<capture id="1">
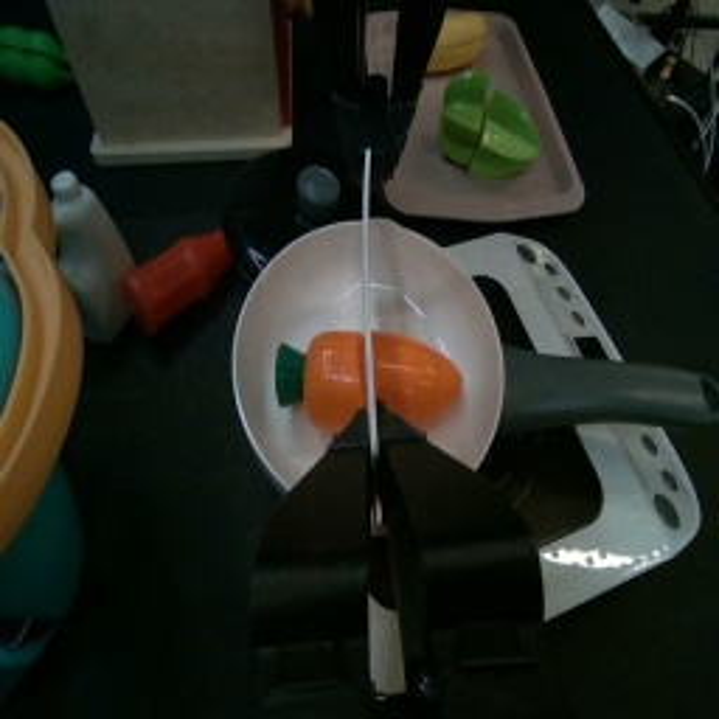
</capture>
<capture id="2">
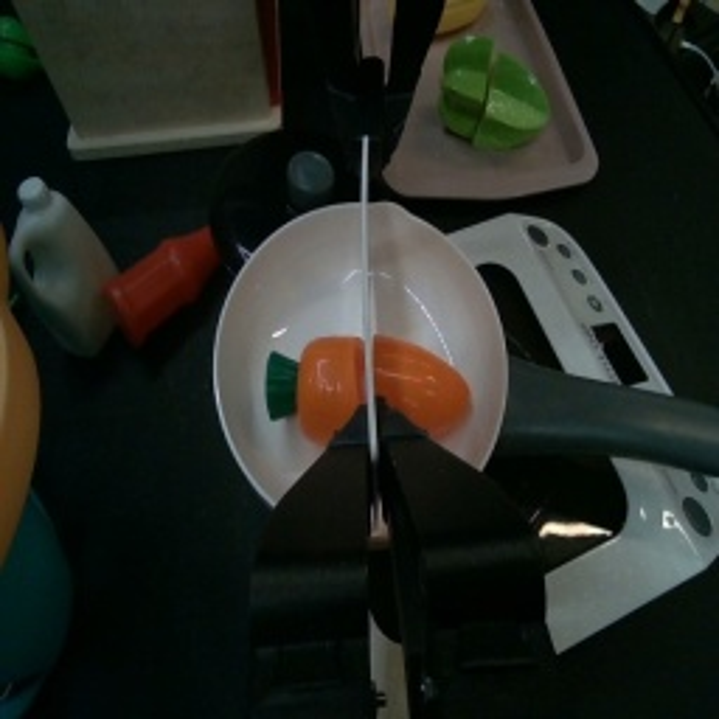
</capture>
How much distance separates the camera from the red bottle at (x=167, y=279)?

213 mm.

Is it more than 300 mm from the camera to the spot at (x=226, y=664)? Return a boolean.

False

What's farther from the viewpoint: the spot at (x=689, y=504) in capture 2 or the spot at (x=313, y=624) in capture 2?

The spot at (x=689, y=504) in capture 2.

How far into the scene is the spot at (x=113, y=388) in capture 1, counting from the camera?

228 mm.

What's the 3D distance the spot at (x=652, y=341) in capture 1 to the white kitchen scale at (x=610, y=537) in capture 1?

113 mm.

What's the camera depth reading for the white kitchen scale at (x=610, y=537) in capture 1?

190 mm.

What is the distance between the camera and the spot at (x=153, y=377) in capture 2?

214 mm.

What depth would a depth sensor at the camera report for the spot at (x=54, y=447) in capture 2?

200 mm.

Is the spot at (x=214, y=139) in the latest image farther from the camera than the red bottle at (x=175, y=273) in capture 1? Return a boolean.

True

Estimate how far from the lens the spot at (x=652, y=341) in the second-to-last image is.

257 mm.

